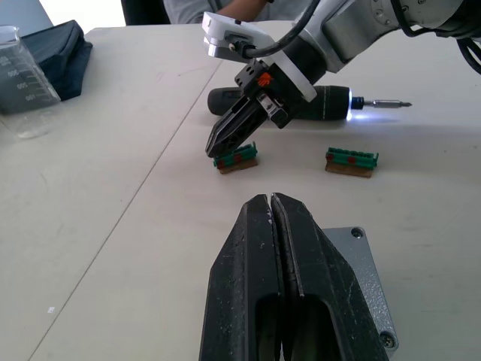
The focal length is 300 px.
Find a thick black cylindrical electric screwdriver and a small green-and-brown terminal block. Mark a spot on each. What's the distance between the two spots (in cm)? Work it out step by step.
Thick black cylindrical electric screwdriver: at (333, 103), depth: about 31.4 cm
Small green-and-brown terminal block: at (241, 158), depth: about 29.8 cm
Offset in the image plane: about 11.5 cm
Depth offset = 31.4 - 29.8 = 1.6 cm
Straight-line distance = sqrt(offset in the image plane^2 + depth offset^2) = sqrt(11.5^2 + 1.6^2) = 11.6 cm
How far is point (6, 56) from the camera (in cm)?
37.1
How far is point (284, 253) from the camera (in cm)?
6.7
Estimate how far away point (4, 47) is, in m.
0.366
